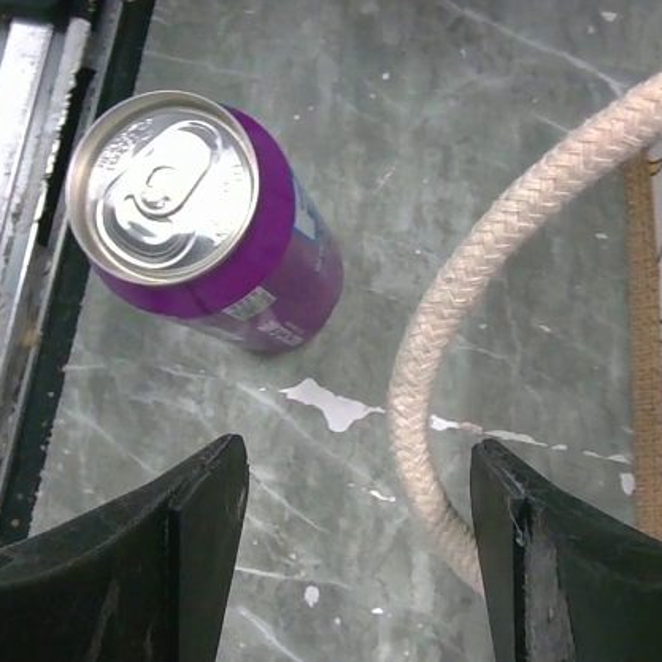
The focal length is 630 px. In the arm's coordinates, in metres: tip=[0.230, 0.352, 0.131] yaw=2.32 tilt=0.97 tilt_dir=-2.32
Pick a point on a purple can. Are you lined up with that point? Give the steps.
Purple can: pixel (196, 221)
Where the gripper would land if lowered vertically: (401, 439)
Error right in the picture ≈ -0.048 m
Error up in the picture ≈ 0.058 m
Picture right, in the arm's axes = (cos(yaw), sin(yaw)) = (cos(2.32), sin(2.32)) = (-0.681, 0.732)
Picture up, in the arm's axes = (-sin(yaw), cos(yaw)) = (-0.732, -0.681)
Move = error right × picture right + error up × picture up = -0.048 × (-0.681, 0.732) + 0.058 × (-0.732, -0.681) = (-0.010, -0.075) m
Goal = tip + move = (0.230, 0.352) + (-0.010, -0.075) = (0.220, 0.277) m
Distance to move = √((-0.010)² + (-0.075)²) = 0.076 m
Lined up (within 0.02 m)? 0.076 ≥ 0.02, so no
